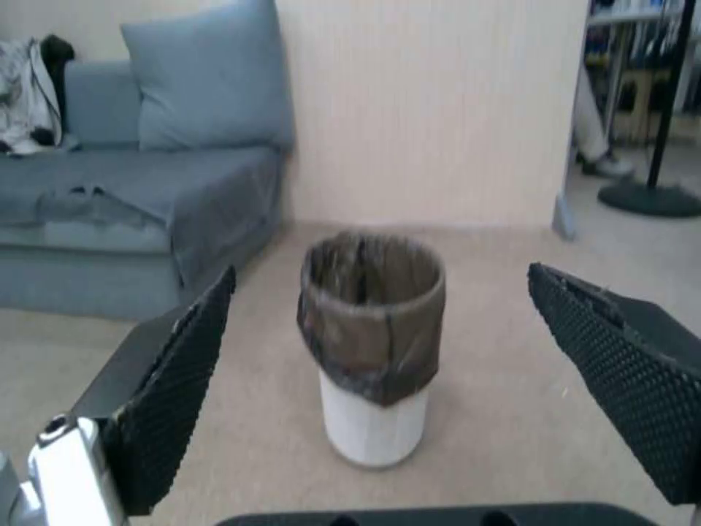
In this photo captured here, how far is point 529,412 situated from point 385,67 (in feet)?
3.739

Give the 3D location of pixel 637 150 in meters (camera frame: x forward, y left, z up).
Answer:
(2.819, -2.322, 0.706)

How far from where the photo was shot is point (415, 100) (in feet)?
4.815

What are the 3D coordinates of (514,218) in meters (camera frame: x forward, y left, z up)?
(1.549, -0.726, 0.159)

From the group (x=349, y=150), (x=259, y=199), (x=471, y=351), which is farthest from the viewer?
(x=349, y=150)

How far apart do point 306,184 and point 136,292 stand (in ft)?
2.778

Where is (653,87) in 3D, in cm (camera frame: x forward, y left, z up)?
(311.2, -270.6, 119.6)

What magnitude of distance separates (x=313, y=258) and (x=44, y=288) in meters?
0.953

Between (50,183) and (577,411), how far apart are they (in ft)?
4.705

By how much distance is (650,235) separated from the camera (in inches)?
56.23

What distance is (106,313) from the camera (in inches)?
41.06

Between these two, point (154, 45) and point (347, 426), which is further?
point (154, 45)

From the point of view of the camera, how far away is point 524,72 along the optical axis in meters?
1.375

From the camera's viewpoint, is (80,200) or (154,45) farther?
(154,45)

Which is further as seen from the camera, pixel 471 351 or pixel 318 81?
pixel 318 81

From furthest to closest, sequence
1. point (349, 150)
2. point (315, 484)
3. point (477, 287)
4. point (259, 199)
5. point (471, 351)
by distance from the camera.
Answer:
point (349, 150)
point (259, 199)
point (477, 287)
point (471, 351)
point (315, 484)

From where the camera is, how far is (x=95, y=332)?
0.989 m

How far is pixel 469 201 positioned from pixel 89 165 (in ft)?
4.834

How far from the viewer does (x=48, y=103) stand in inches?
60.01

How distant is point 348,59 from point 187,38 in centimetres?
63.7

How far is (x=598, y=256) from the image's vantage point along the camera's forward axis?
4.149 ft

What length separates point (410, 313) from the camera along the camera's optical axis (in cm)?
51.2

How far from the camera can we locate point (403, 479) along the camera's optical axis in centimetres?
57.0
